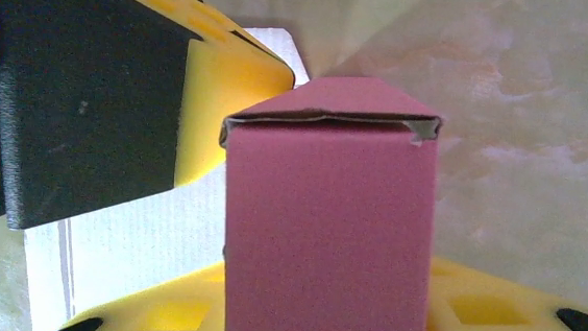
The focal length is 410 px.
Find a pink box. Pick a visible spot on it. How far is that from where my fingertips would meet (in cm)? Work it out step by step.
Where the fingertips would meet: at (328, 270), depth ≈ 9.3 cm
Pink box: at (331, 173), depth ≈ 5.2 cm
Forward = object depth - fingertip depth = 5.2 - 9.3 = -4.1 cm
Right of the fingertips ≈ 0.0 cm
Down from the fingertips ≈ -2.8 cm
Total distance = sqrt(forward^2 + right^2 + down^2) = sqrt((-4.1)^2 + 0.0^2 + (-2.8)^2) = 5.0 cm
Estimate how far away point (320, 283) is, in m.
0.054
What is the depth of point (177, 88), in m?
0.082
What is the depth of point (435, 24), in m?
0.170
